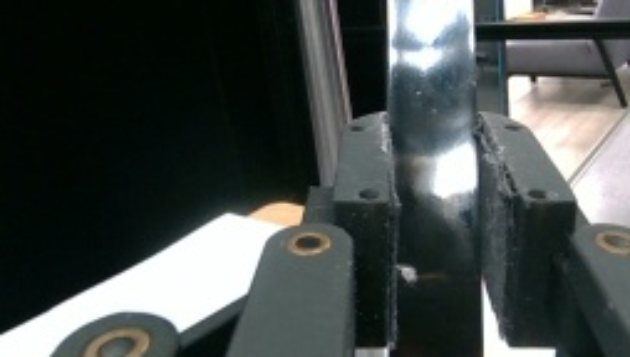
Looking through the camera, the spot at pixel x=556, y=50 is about 123.0in away.
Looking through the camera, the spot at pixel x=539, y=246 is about 2.9in away.
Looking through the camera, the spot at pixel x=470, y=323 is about 3.5in away.
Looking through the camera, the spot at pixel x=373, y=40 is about 56.6in away.
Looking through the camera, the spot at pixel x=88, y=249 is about 52.0in away.
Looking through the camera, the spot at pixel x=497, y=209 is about 3.2in away.
